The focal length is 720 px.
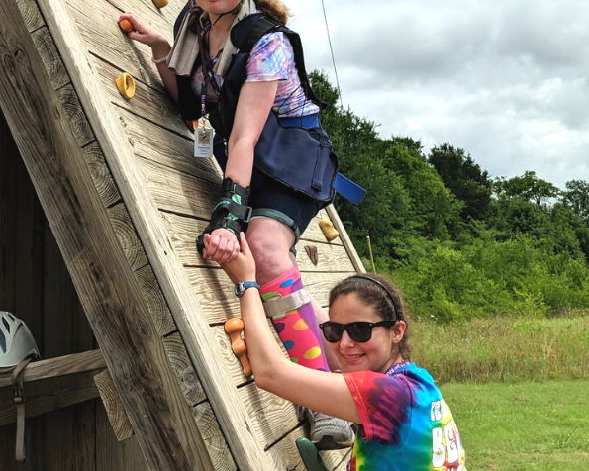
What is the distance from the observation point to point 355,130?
29042mm

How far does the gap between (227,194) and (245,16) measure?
0.76 metres

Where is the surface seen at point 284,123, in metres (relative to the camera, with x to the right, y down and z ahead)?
(-0.04, -0.43, 2.76)

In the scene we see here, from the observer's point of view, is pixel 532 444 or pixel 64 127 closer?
pixel 64 127

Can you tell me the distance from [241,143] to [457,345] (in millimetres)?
11486

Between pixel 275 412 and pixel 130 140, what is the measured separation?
106 cm

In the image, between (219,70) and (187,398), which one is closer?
(187,398)

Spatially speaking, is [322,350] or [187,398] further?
[322,350]

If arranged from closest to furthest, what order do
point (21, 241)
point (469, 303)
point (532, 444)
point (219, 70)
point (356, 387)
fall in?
point (356, 387), point (219, 70), point (21, 241), point (532, 444), point (469, 303)

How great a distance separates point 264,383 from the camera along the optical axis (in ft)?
6.71

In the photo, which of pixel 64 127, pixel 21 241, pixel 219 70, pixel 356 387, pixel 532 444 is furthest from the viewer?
pixel 532 444

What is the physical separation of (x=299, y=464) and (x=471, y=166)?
1753 inches

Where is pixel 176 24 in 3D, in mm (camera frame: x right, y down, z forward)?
(-500, -896, 3040)

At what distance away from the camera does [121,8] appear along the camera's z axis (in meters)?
3.30

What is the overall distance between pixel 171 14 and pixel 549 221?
3916cm

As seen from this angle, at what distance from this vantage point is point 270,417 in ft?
7.69

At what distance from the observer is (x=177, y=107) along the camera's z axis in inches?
126

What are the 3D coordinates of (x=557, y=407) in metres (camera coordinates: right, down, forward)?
(3.32, 2.17, 9.21)

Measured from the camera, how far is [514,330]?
47.4 ft

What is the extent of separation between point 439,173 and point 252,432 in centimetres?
4379

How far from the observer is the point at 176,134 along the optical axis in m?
3.03

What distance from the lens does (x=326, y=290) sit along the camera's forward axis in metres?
3.98

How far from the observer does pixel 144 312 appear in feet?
7.12
